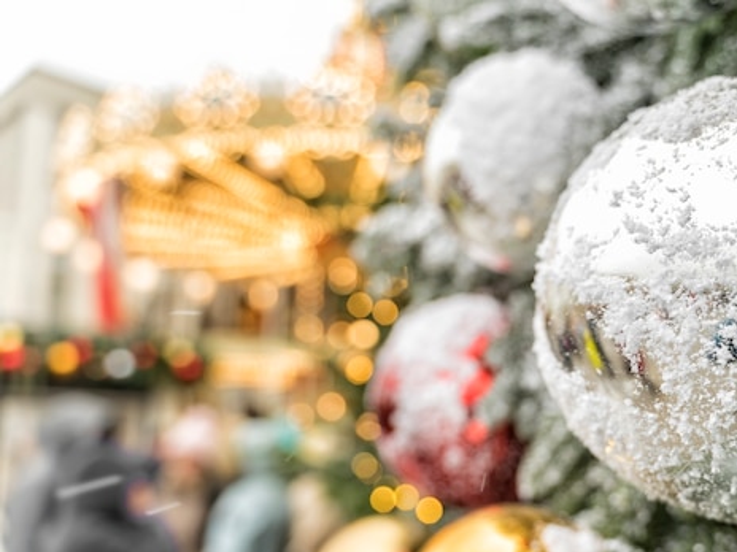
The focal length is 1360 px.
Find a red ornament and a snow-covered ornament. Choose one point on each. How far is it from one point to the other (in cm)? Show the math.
Red ornament: pixel (445, 403), depth ≈ 94.4 cm
Snow-covered ornament: pixel (510, 151), depth ≈ 83.4 cm
Offset across the image ≈ 16.7 cm
Depth offset = 94.4 - 83.4 = 11.0 cm
Straight-line distance = √(offset across the image² + depth offset²) = √(16.7² + 11.0²) = 20.0 cm
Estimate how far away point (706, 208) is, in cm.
59.5
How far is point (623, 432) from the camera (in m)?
0.627
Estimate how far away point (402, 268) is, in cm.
114.8
